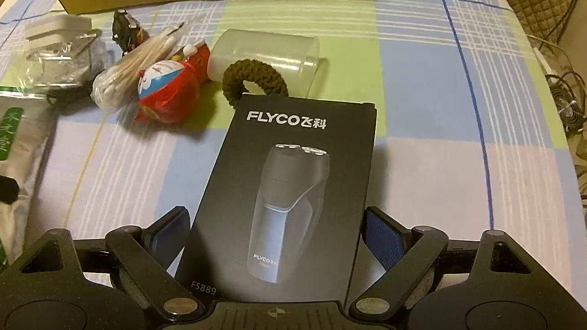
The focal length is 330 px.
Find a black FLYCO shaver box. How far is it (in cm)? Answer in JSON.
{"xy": [275, 228], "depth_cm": 12.4}
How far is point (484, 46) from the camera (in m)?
0.249
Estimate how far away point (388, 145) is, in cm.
21.1
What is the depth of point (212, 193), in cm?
13.9
